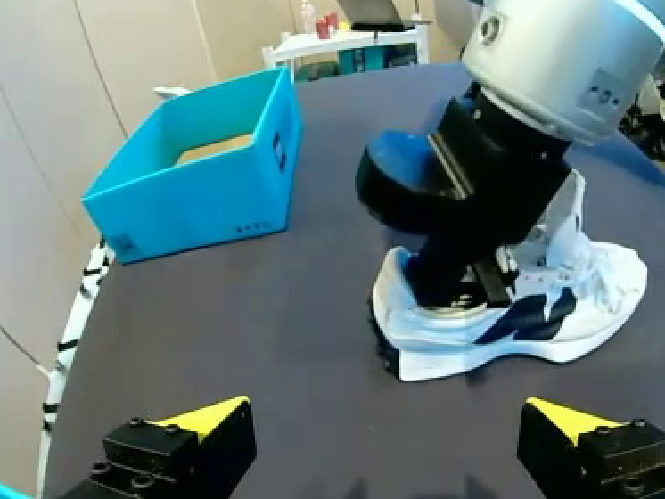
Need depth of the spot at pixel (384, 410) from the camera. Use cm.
31.7 centimeters
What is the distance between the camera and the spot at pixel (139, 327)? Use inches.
18.2 inches
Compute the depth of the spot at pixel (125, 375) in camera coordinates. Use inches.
16.0 inches
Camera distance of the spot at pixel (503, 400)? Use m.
0.293 meters
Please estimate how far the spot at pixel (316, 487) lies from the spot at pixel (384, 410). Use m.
0.094 meters
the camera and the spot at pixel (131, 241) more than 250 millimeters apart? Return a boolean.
true
